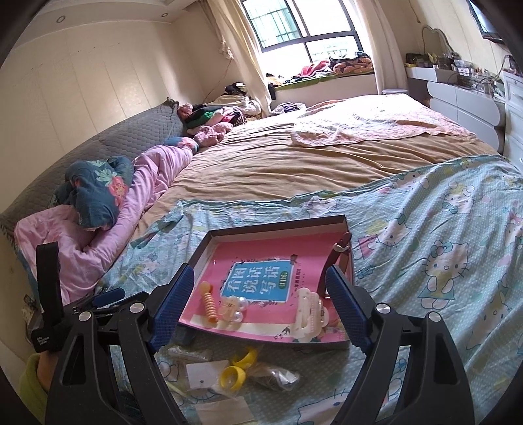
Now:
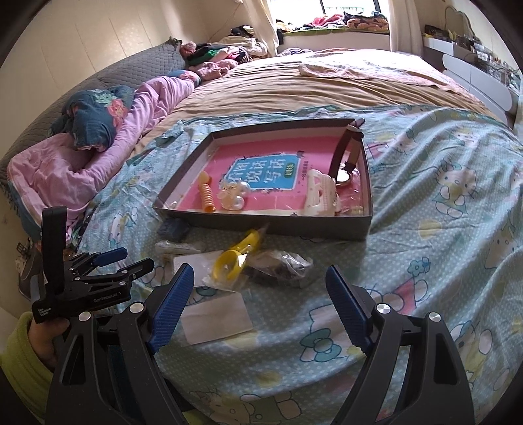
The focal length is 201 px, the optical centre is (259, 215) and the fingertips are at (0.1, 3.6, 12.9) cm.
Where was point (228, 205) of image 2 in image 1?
[229, 318]
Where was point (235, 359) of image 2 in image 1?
out of view
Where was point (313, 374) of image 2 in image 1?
out of view
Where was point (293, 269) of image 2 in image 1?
[282, 386]
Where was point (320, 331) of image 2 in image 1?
[305, 423]
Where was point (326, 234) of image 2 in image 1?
[314, 347]
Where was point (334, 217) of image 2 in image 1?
[318, 341]
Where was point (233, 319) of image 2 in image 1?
[238, 414]
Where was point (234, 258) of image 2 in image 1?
[236, 374]
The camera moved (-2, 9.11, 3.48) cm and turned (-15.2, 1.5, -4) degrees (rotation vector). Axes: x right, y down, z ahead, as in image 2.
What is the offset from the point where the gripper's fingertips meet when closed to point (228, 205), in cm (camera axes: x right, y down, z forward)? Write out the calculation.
Same point in image 1: (229, 318)
Lens distortion: too large to triangulate
Depth by eye ≈ 27.0 cm
Right of the camera = (x - centre x) · depth / focal length = (228 - 259) · 27.0 / 201 = -4.2 cm
Down from the camera = (y - centre y) · depth / focal length = (205 - 215) · 27.0 / 201 = -1.3 cm
From the fingertips = (right, down, depth) - fingertips = (-4.2, -1.3, 27.0) - (0.1, 3.6, 12.9) = (-4.3, -4.9, 14.1) cm
Between the fingers? no
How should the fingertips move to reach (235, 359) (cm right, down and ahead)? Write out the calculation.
Same point in image 1: out of view, so can't triangulate
Depth by eye ≈ 14.9 cm
Right of the camera ≈ -2.2 cm
Down from the camera ≈ 13.3 cm
From the fingertips = (right, down, depth) - fingertips = (-2.2, 13.3, 14.9) - (0.1, 3.6, 12.9) = (-2.3, 9.7, 2.0) cm
Between the fingers? no
